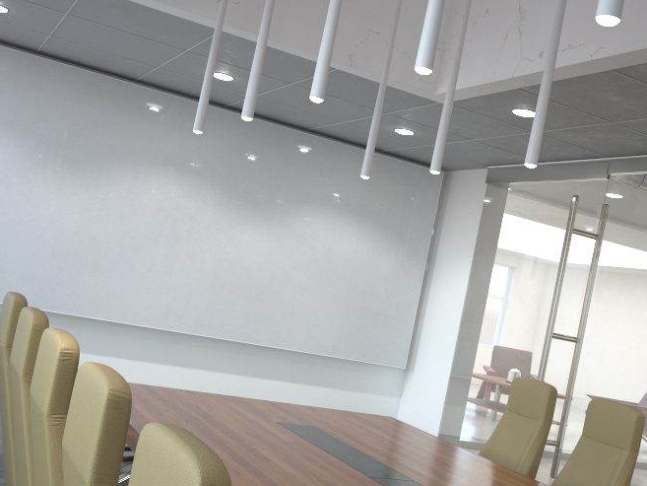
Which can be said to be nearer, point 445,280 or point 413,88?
point 413,88

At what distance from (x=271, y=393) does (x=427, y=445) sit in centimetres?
487

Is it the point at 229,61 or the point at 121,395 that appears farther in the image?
the point at 229,61

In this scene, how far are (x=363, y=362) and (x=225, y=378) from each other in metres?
1.78

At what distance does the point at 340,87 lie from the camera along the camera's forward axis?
772 cm

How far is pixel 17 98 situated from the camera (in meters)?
8.72

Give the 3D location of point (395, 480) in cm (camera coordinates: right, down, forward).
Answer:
(35, 115, 419)

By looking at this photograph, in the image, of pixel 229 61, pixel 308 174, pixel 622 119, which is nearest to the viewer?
pixel 622 119

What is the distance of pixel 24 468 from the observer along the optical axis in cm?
372

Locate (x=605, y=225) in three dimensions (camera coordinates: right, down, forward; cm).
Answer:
(267, -17, 821)

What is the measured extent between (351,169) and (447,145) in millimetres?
1369

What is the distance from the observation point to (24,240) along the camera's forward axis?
8.78 meters

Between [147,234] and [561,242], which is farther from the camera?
[147,234]

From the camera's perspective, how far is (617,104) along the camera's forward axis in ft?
21.2

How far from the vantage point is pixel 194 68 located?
817 cm

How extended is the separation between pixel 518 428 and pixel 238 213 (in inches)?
183

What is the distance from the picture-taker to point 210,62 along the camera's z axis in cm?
609

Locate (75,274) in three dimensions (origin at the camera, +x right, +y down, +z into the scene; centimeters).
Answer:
(-253, 32, 900)

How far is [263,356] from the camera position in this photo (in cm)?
1011

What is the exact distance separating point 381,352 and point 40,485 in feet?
24.9

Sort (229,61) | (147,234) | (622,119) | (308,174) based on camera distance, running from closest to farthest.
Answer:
(622,119) < (229,61) < (147,234) < (308,174)

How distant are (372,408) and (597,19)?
870 cm

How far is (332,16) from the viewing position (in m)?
4.27
